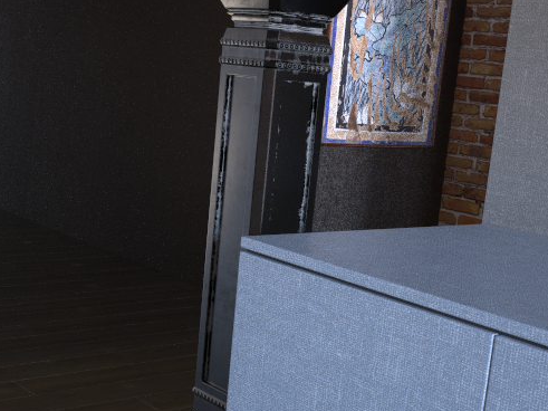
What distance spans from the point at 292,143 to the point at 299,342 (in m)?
0.49

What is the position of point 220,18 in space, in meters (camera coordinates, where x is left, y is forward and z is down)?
(0.25, 4.66, -0.86)

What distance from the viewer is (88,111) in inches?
221

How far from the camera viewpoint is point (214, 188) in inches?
72.8

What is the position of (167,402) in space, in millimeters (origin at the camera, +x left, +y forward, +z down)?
(343, 3166, 637)

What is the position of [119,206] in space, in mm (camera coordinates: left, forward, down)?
(837, 5376, 4)

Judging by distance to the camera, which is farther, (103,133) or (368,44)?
(103,133)

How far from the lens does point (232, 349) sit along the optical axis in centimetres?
153

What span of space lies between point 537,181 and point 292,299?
2.60 meters

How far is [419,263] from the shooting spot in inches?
56.2

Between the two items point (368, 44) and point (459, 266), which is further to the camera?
point (368, 44)

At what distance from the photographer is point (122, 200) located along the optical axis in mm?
5359

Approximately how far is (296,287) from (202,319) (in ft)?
1.67

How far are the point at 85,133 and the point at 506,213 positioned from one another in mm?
2657

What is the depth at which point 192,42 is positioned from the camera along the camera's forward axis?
483cm

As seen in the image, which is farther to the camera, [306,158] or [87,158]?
[87,158]

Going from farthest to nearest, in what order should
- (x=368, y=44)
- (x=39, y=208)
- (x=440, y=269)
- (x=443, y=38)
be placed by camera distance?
(x=39, y=208) → (x=443, y=38) → (x=368, y=44) → (x=440, y=269)

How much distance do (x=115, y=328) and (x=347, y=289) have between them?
2749 mm

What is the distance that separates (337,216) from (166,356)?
1.31 meters

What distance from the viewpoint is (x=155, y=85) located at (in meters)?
5.08

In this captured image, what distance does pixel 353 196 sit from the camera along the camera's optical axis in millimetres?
4684

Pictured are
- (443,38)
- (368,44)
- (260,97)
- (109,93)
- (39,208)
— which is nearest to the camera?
(260,97)

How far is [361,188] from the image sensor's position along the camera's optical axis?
471cm
